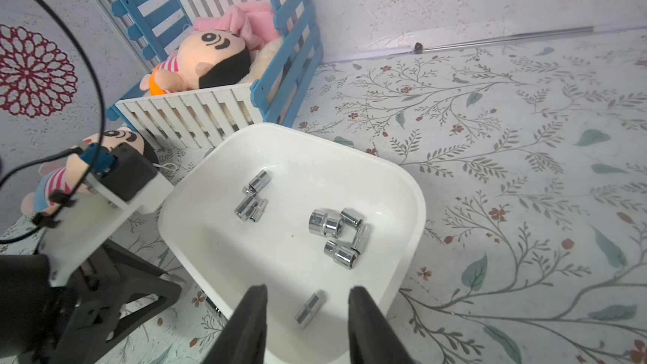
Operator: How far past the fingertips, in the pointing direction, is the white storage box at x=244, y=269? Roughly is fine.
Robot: 13cm.
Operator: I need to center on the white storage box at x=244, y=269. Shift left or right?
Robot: Left.
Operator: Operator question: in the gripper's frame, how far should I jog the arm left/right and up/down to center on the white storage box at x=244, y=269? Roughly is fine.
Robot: Left 7cm, down 13cm.
